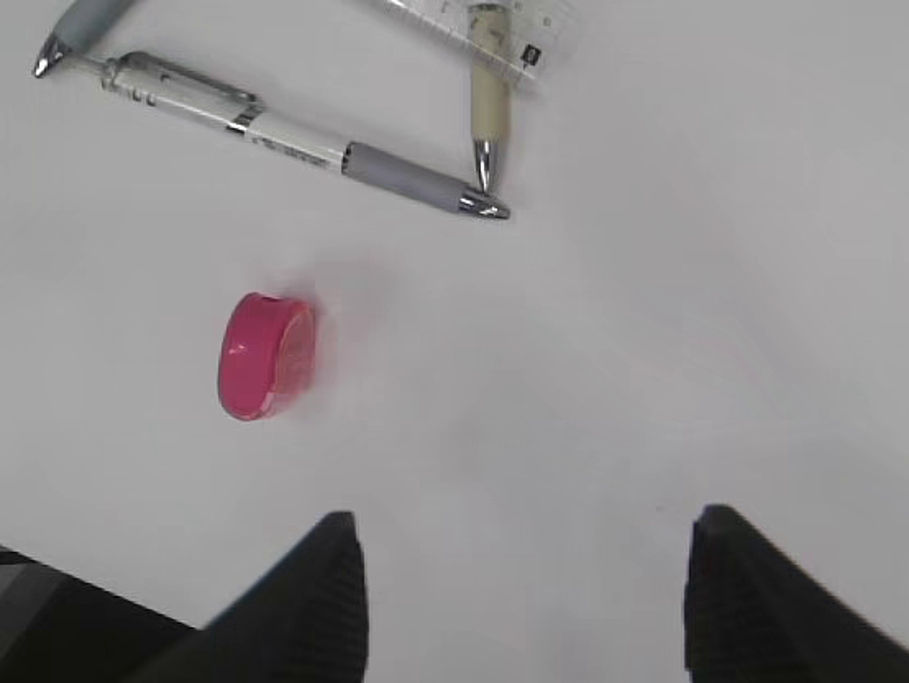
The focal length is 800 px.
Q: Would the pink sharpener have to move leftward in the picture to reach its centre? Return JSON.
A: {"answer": "no"}
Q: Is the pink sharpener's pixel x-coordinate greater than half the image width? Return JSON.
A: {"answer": "no"}
